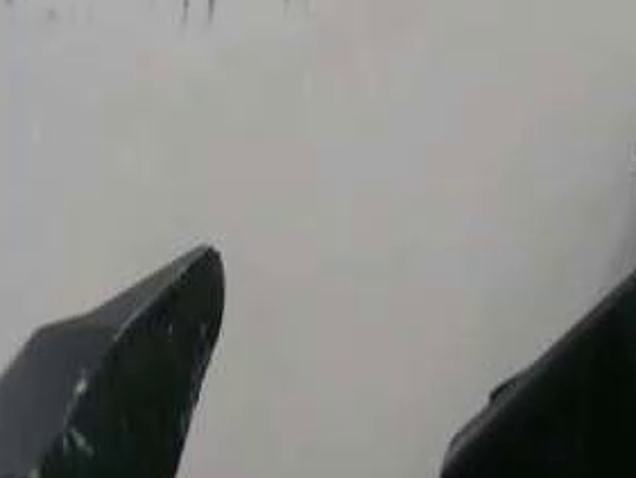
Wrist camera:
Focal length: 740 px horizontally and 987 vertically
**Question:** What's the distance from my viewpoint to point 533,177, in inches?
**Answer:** roughly 18.0 in

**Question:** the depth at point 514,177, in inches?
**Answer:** roughly 18.3 in

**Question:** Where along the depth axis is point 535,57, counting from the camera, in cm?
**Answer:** roughly 45.7 cm

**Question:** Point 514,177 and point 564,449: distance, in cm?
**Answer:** roughly 13.6 cm

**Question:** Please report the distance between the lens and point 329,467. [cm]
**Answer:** roughly 55.4 cm

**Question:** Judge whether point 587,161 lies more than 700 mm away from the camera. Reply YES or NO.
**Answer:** NO

